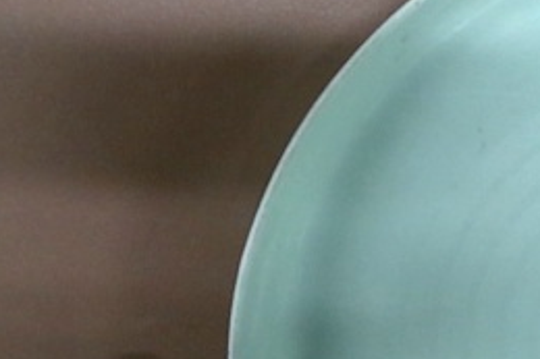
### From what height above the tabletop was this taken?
158 millimetres.

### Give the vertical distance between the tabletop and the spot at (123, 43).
0 millimetres.

